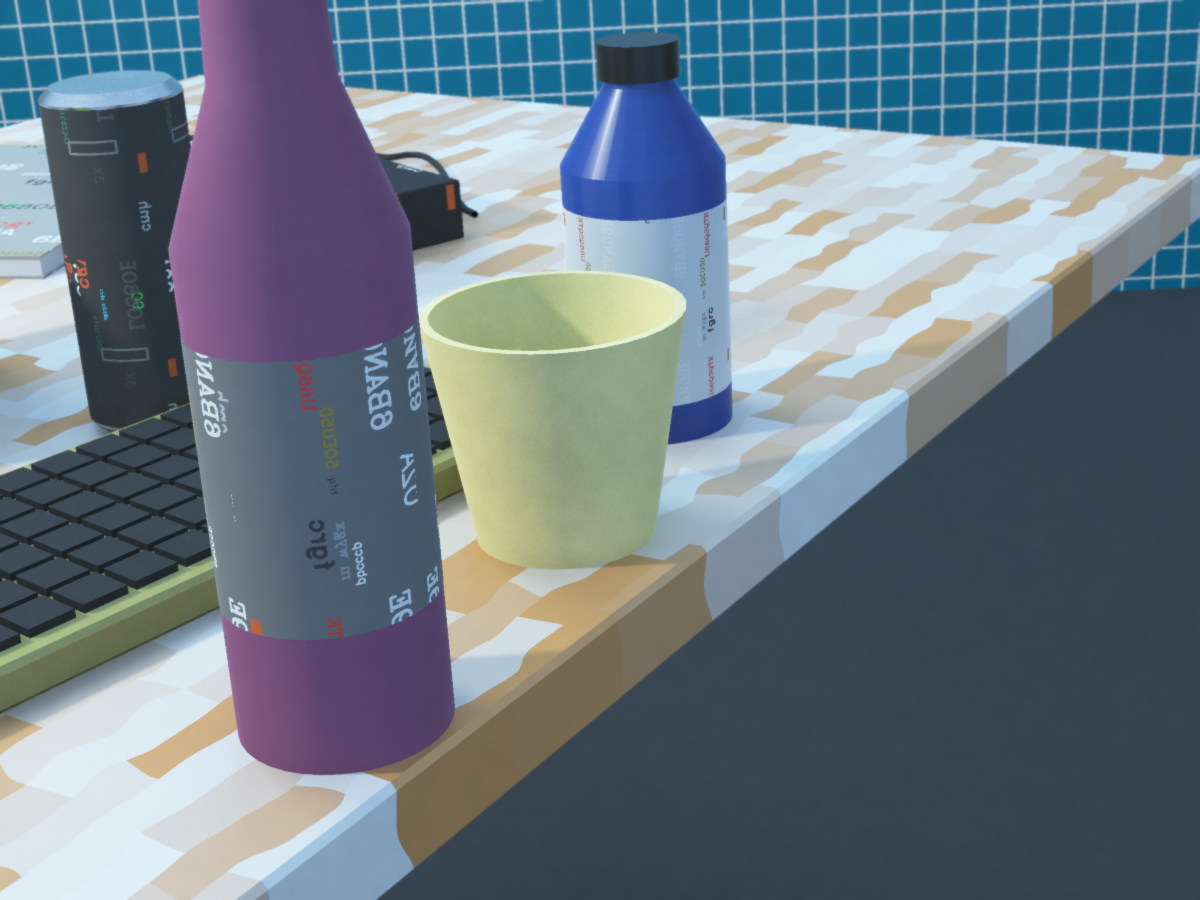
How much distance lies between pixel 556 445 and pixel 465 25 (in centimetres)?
244.2

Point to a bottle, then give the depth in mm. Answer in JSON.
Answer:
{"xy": [656, 211], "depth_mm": 661}

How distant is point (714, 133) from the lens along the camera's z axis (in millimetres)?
1170

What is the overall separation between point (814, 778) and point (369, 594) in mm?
1333

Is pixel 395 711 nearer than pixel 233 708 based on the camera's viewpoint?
Yes

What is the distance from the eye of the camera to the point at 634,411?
1.903 ft

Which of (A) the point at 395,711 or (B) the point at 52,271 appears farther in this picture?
(B) the point at 52,271

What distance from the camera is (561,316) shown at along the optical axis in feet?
2.096

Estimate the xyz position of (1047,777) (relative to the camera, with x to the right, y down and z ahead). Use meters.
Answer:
(0.415, 0.304, 1.737)

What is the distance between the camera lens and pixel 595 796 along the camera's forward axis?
1.747 meters

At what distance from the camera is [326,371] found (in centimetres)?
45.2

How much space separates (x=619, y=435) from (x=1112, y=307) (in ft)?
8.371

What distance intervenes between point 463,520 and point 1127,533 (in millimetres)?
1711

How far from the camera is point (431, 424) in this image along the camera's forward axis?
0.679m

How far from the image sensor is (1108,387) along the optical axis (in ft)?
8.730

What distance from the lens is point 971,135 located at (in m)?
2.974

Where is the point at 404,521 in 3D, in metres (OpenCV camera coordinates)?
(-0.050, 0.018, 0.477)

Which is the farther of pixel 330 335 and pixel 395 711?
pixel 395 711
